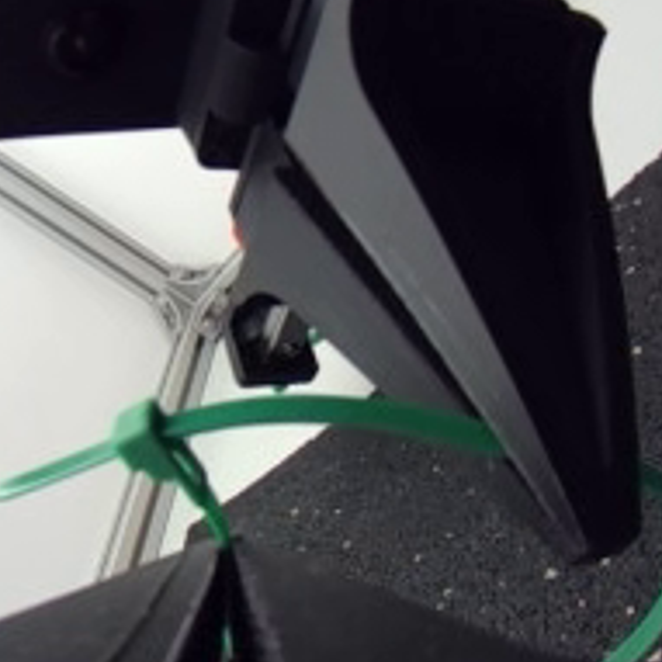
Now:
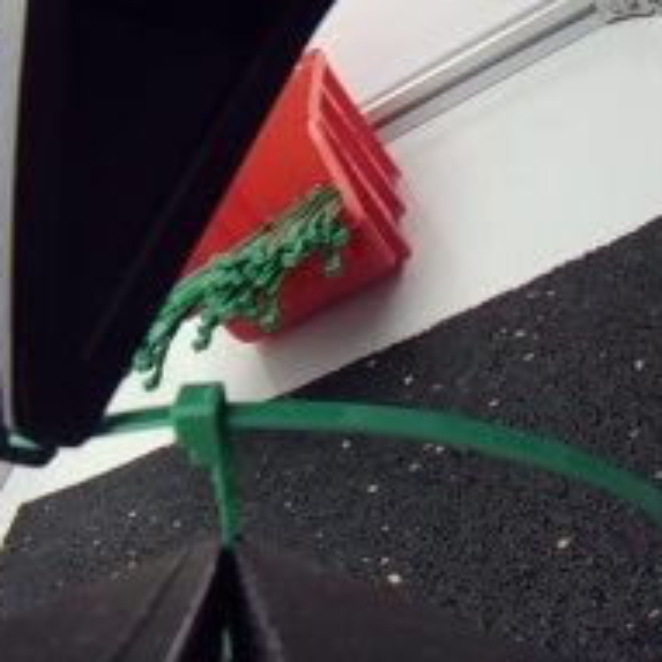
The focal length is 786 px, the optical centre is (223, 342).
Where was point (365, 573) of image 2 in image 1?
[519, 520]
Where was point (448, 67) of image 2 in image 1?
hidden
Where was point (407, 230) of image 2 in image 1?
hidden
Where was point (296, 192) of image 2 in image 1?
hidden
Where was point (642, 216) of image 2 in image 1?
out of view
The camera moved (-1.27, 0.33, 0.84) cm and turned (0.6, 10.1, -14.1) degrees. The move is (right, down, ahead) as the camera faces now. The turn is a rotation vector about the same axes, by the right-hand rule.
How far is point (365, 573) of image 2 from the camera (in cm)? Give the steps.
Same point in image 1: (519, 520)
Lens distortion: too large to triangulate
Depth by eye ≈ 31.5 cm
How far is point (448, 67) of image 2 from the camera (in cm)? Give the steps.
Same point in image 1: hidden, so can't triangulate
Depth by eye ≈ 68.5 cm
